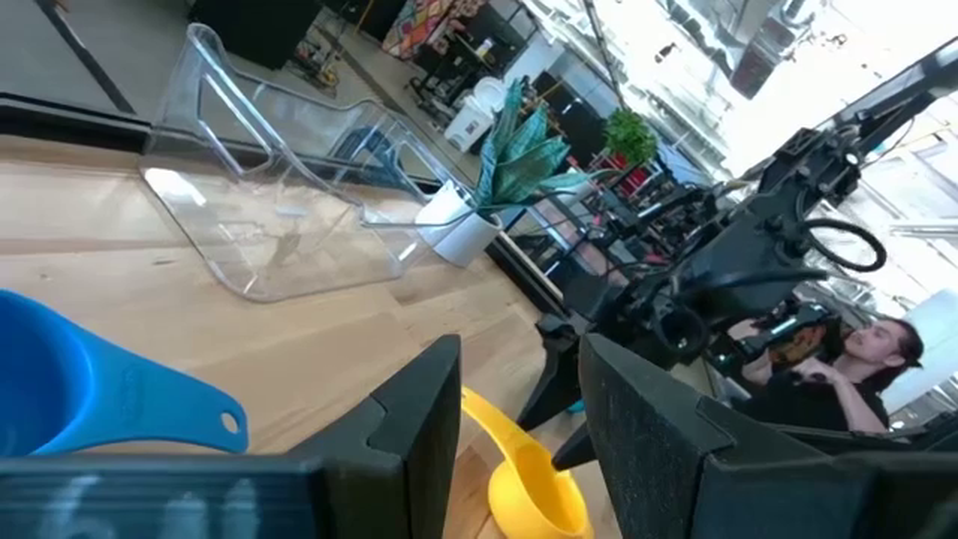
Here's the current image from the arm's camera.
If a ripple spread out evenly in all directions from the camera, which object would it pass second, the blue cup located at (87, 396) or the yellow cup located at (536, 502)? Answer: the yellow cup
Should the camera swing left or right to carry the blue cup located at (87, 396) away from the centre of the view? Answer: right
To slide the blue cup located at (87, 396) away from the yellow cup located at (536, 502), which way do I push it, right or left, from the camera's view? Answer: left
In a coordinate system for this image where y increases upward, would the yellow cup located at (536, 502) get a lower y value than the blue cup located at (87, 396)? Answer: yes
